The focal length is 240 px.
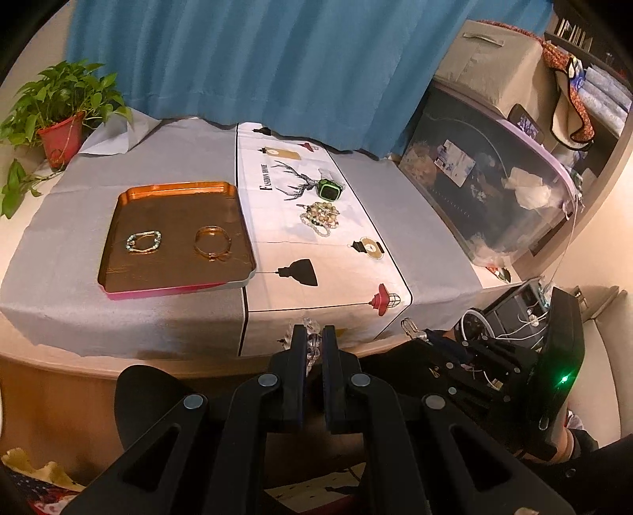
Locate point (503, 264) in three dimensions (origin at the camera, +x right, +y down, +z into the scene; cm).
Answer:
(73.9, -2.0, 74.8)

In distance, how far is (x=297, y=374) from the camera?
82 millimetres

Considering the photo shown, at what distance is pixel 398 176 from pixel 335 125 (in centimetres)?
33.3

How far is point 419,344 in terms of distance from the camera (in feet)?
0.691

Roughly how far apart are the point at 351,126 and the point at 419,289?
584 millimetres

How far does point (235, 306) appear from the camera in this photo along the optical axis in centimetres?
32.9

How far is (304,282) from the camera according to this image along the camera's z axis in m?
0.398

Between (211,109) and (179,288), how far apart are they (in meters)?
0.645

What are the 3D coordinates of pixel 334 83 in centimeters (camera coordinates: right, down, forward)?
(6.4, -59.1, 61.0)

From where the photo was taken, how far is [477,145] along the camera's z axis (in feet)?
1.911

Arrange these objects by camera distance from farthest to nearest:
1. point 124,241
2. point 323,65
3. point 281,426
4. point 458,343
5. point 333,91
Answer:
point 333,91 > point 323,65 > point 124,241 > point 458,343 > point 281,426

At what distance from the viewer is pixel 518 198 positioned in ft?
1.639

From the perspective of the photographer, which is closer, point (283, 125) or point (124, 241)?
point (124, 241)

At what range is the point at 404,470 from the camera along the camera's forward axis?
0.039 meters

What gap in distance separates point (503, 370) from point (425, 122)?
0.957 m

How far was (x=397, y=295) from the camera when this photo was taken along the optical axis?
457 millimetres

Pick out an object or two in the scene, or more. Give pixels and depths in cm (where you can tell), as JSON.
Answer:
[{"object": "potted plant", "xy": [59, 115]}, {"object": "copper tray", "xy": [170, 214], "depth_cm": 38.8}, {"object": "green watch", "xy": [330, 189], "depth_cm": 56.3}, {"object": "clear bead bracelet", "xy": [313, 341]}, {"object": "gold bangle", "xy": [213, 242]}, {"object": "turquoise bead bracelet", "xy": [143, 242]}]

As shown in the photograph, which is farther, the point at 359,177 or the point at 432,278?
the point at 359,177
